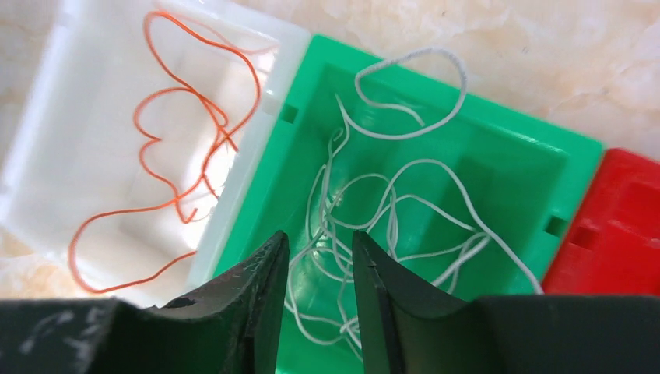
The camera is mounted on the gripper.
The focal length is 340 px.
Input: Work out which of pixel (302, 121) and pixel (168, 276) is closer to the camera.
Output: It looks like pixel (302, 121) is nearer.
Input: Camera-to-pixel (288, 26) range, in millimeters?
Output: Roughly 141mm from the viewpoint.
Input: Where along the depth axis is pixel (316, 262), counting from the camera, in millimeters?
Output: The depth is 212mm.
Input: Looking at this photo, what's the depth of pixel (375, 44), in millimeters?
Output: The camera is 212mm from pixel (375, 44).
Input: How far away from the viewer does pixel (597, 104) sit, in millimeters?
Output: I'd estimate 192mm.
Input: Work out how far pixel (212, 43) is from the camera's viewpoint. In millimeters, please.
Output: About 180mm.
